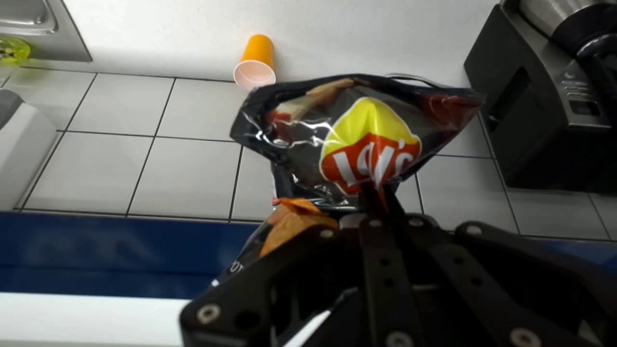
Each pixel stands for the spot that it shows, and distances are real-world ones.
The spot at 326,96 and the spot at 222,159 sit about 67.9 cm from each other.
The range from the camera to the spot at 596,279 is 9.2 cm.
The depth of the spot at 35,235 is 31.3 cm.
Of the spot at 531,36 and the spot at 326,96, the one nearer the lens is the spot at 326,96.
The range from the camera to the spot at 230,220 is 71.5 cm.
